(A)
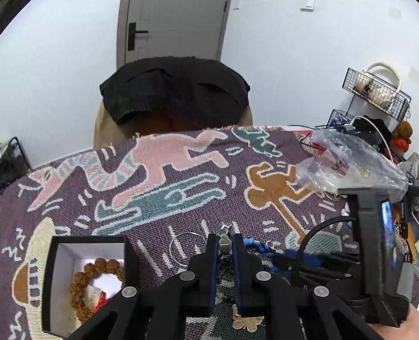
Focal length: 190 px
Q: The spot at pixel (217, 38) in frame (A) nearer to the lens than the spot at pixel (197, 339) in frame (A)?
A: no
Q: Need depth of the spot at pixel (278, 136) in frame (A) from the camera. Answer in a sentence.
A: I'd estimate 18.8 in.
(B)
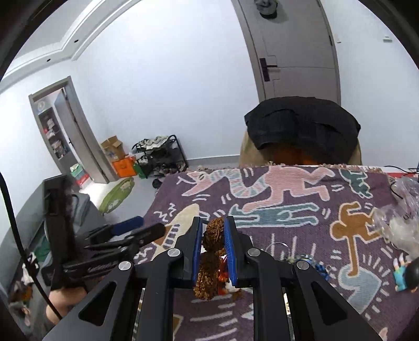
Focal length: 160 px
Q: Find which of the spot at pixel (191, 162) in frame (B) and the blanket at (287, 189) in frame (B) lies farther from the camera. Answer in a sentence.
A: My answer is the spot at pixel (191, 162) in frame (B).
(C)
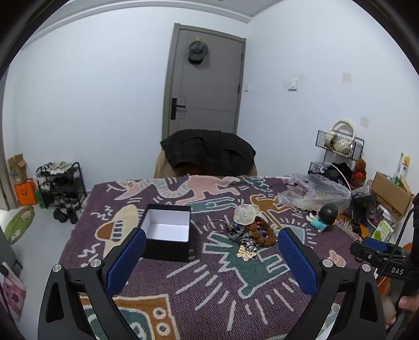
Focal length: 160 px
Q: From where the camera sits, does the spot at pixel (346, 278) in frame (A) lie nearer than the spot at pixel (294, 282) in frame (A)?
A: yes
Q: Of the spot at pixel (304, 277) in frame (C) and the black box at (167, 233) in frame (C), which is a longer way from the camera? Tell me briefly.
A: The black box at (167, 233) in frame (C).
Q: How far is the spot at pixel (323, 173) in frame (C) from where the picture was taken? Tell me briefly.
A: Looks like 20.5 in.
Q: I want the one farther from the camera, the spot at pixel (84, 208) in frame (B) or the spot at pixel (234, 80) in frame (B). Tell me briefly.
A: Farther: the spot at pixel (234, 80) in frame (B)
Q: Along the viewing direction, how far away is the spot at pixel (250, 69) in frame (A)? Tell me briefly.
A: Depth: 47.6 in.
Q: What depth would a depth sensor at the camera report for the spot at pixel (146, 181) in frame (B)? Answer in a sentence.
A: That's 84.6 in.
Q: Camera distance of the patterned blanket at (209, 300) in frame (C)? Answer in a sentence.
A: Its depth is about 8.4 in.
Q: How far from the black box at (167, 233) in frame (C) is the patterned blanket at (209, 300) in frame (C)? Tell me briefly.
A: ~7.4 in
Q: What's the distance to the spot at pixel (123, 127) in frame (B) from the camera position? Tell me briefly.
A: Roughly 78.5 in from the viewpoint.
